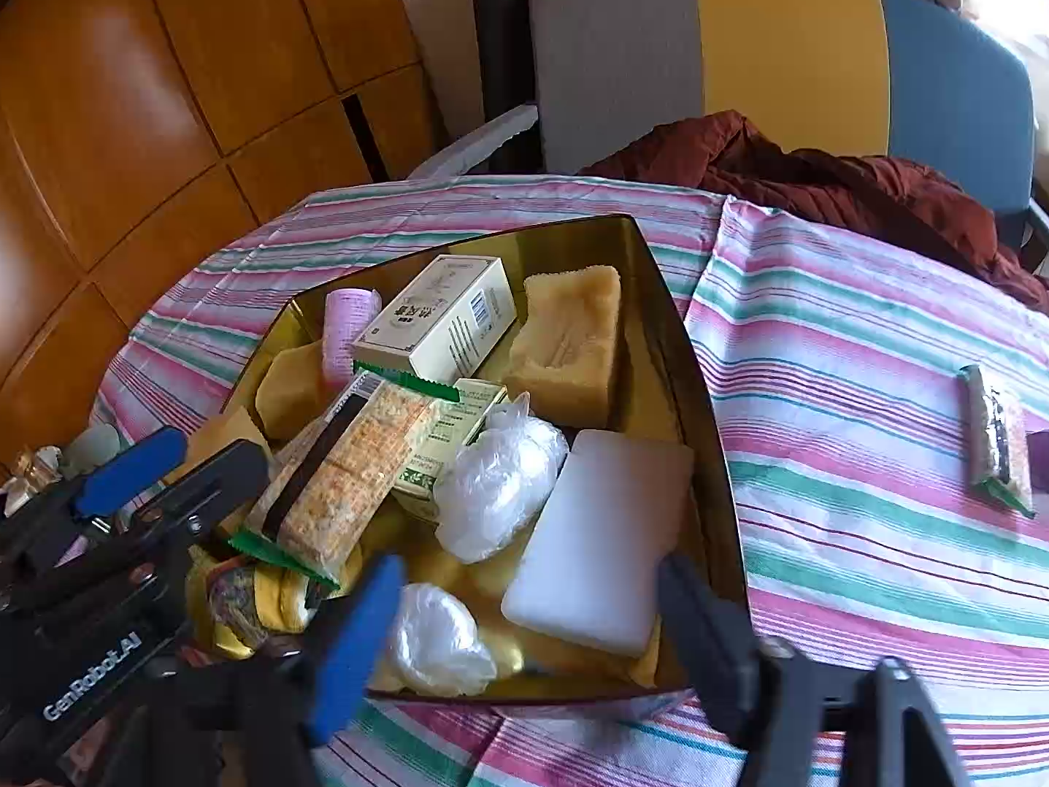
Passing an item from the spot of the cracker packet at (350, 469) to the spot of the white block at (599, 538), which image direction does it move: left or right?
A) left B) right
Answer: B
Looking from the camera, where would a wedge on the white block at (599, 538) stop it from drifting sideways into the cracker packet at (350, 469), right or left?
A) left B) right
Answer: A
